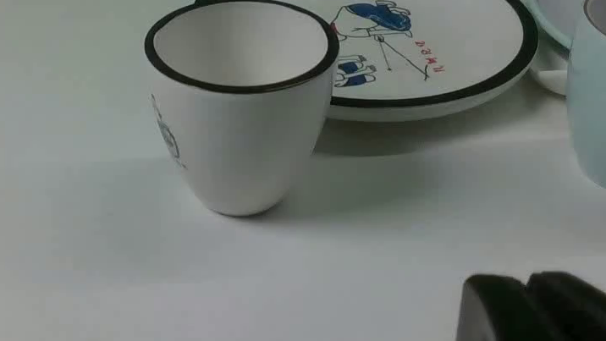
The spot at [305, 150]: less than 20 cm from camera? No
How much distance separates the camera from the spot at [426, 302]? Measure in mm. About 307 mm
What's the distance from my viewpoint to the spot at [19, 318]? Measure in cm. About 28.6 cm
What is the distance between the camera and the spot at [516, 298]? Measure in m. About 0.110 m
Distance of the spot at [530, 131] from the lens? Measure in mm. About 402 mm
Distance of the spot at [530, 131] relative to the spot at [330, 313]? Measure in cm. About 16.4 cm
